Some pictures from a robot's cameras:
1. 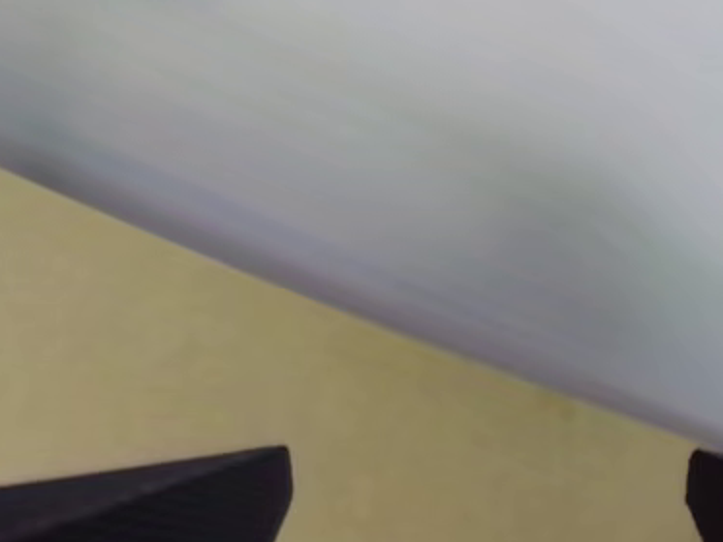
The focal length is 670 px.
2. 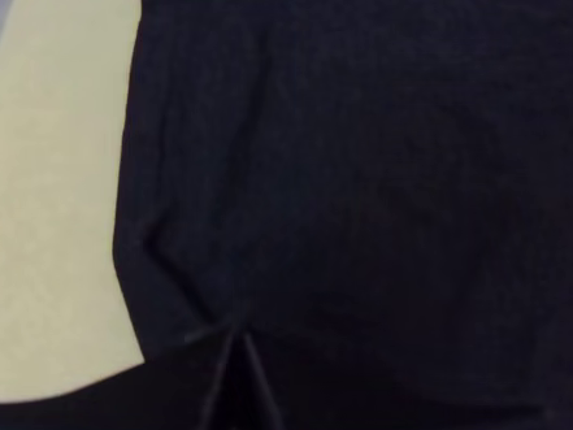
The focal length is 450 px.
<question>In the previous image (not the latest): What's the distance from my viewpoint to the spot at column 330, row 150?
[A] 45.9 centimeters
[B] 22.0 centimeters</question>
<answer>A</answer>
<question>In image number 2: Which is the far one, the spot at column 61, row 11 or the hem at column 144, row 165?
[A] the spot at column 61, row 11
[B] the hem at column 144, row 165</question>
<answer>A</answer>
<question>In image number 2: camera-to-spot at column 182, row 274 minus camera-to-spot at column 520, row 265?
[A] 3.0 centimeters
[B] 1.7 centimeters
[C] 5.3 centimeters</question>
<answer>A</answer>
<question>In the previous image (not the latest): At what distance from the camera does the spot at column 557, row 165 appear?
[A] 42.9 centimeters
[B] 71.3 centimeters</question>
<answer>A</answer>
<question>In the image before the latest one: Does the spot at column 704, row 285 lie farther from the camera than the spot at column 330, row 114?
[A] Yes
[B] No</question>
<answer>A</answer>
